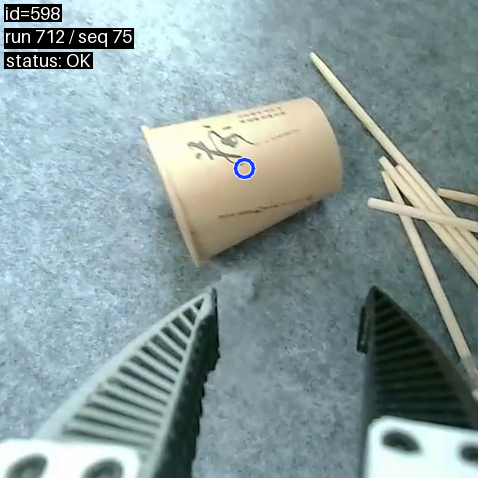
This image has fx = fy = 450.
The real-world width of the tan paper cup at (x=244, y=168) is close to 5.1 centimeters.
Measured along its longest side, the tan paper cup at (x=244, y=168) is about 7.6 centimeters.
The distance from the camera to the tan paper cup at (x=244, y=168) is 18.3 centimeters.
